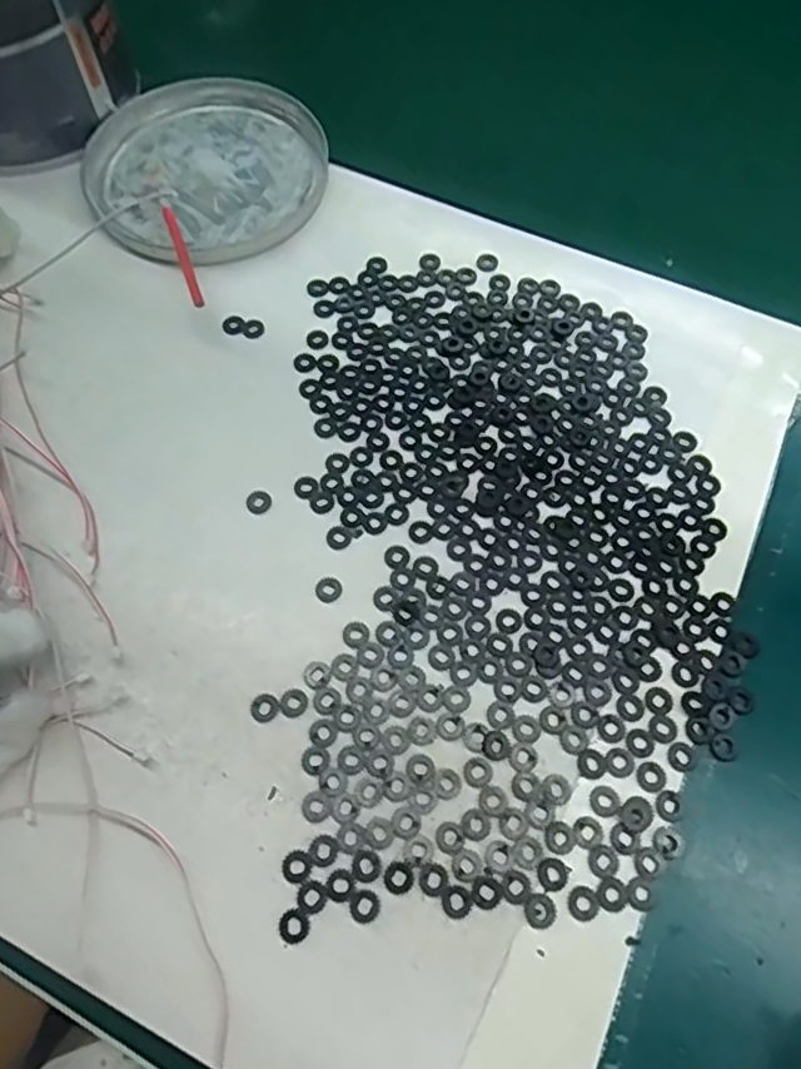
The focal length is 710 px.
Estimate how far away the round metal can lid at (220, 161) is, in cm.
38.6
